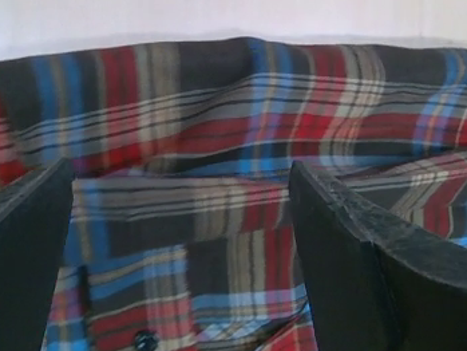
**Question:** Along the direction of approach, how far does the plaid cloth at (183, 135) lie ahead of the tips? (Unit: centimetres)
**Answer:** Looks like 8.0 cm.

